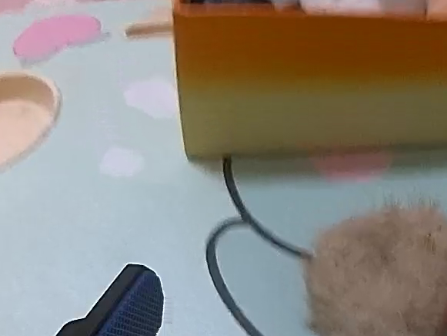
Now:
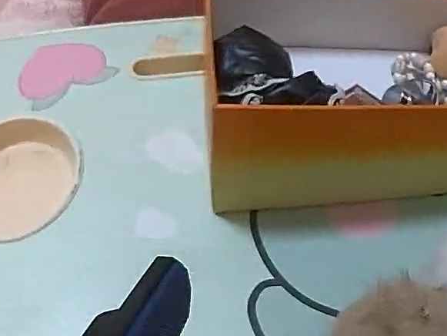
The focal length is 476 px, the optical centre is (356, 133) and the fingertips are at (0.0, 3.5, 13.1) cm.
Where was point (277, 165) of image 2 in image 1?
[248, 86]
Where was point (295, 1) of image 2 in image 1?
out of view
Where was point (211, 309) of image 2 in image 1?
[166, 254]
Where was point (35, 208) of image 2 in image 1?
[8, 148]
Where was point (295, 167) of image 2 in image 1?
[269, 91]
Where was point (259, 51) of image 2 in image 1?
out of view
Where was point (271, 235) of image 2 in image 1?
[246, 179]
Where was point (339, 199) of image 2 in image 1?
[326, 143]
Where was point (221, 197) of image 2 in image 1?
[193, 135]
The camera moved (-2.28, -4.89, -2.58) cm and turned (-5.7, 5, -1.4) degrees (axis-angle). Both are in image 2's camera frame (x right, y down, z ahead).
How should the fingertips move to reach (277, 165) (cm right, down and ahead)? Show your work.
Same point in image 1: (248, 86)
Lens distortion: small
Corrected for the turn = (248, 86) rotated by (5.7, -5, 1.4) degrees = (203, 33)
Shift in y = 33 − 165 = -132 px
Pixels from centre = 33 − 133 = -100 px
Depth = (focal length × move down − pixels from centre × move ahead) ÷ shift = (476 × (-4.89) − (-100) × (-2.58)) ÷ (-132) = (-2327.64 − 258) ÷ (-132) = -2585.64 ÷ (-132) = 19.6 cm
Right of the camera = (x − centre x) × depth ÷ focal length = (277 − 356) × 19.6 ÷ 476 = -3.3 cm
Down from the camera = (y − centre y) × depth ÷ focal length = (165 − 133) × 19.6 ÷ 476 = 1.3 cm
Offset = (right, down, depth) − fingertips = (-3.3, 1.3, 19.6) − (0.0, 3.5, 13.1) = (-3.3, -2.2, 6.5) cm
Is that point where the fingertips would close? no
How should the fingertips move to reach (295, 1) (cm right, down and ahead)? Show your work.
Same point in image 1: out of view, so can't triangulate
Depth ≈ 27.0 cm
Right of the camera ≈ -3.6 cm
Down from the camera ≈ -7.7 cm
Offset = (right, down, depth) − fingertips = (-3.6, -7.7, 27.0) − (0.0, 3.5, 13.1) = (-3.6, -11.2, 13.9) cm
Is that point where the fingertips would close? no
